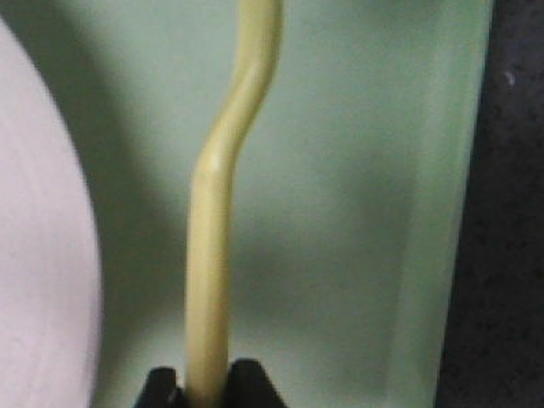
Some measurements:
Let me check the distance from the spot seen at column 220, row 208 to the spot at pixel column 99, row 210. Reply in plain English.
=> In the real scene, the spot seen at column 220, row 208 and the spot at pixel column 99, row 210 are separated by 68mm, point to point.
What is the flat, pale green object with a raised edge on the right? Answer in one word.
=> Tray
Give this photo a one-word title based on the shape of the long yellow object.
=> Bent
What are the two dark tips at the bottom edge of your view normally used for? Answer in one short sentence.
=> They are used for gripping and holding things.
